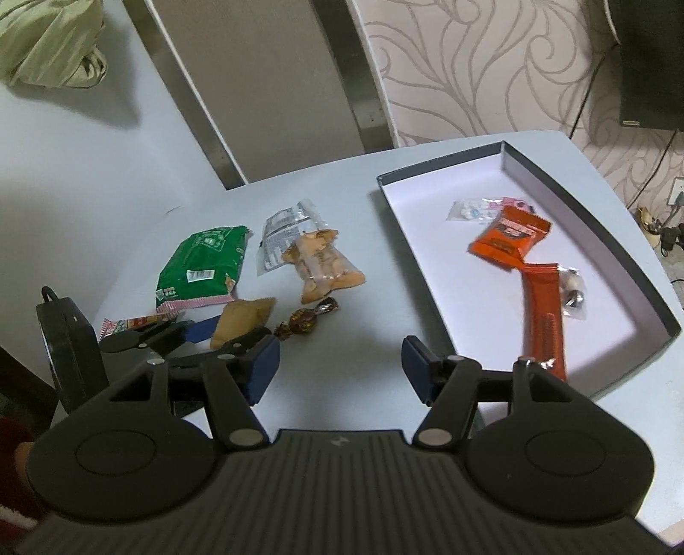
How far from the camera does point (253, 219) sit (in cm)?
46.4

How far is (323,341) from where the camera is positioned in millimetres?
279

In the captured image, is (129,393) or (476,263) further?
(476,263)

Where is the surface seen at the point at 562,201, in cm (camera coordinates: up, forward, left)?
(6.5, 25.9, -22.1)

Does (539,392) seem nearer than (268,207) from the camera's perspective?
Yes

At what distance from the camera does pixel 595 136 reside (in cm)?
46.0

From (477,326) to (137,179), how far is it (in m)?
0.759

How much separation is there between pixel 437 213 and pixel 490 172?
0.102m

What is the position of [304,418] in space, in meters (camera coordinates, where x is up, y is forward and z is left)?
(-0.119, 0.232, 0.028)

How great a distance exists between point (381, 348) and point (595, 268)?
0.213 m

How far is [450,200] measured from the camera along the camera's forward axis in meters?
0.348

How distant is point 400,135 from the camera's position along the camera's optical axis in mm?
583

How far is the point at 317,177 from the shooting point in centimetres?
49.0

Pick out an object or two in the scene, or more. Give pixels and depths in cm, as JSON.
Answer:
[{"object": "table", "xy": [342, 192], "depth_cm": 43.6}]

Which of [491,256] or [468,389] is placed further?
[491,256]

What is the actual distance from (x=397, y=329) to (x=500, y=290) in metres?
0.095

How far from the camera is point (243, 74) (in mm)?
480

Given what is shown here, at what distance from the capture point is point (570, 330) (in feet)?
0.664
